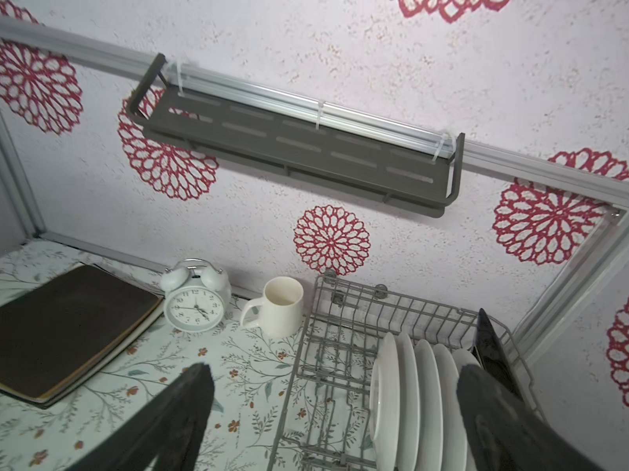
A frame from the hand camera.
the dish rack near 321,429 offset from the gripper tips along pointing direction (centimeters): 19
the dish rack near 321,429 lateral side vs the fingertips: left
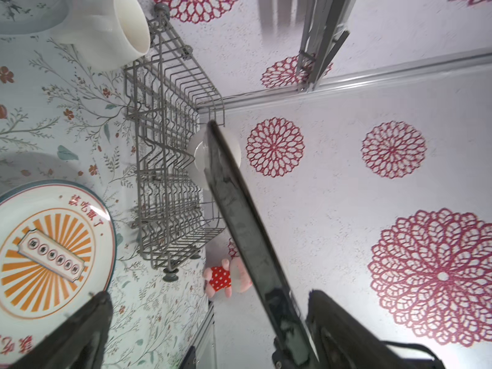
the round white plate near 30,260 offset from the gripper tips along pointing direction (centimeters): 9
the round white plate near 30,260 lateral side vs the fingertips: left
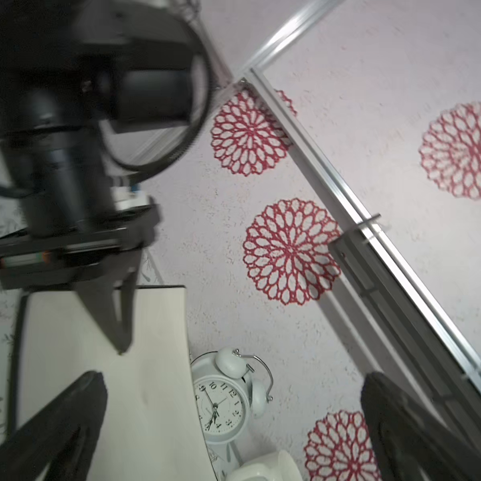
the white alarm clock near 231,395 offset from the gripper tips along pointing direction (centimeters): 20
the white mug near 276,465 lateral side vs the fingertips: right
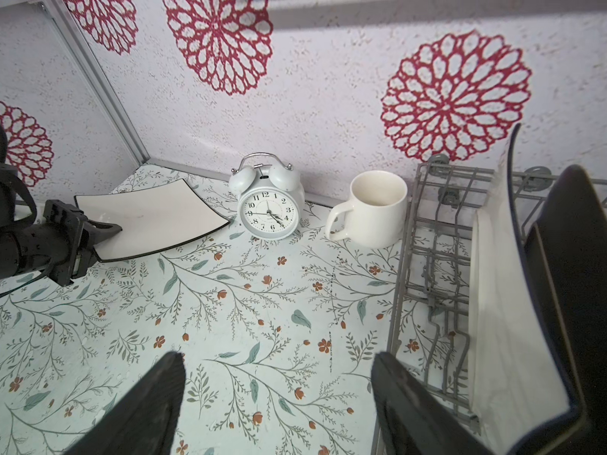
the white mug near 373,211 offset from the gripper tips along pointing direction (centimeters): 27
the white alarm clock near 267,188 lateral side vs the fingertips: left
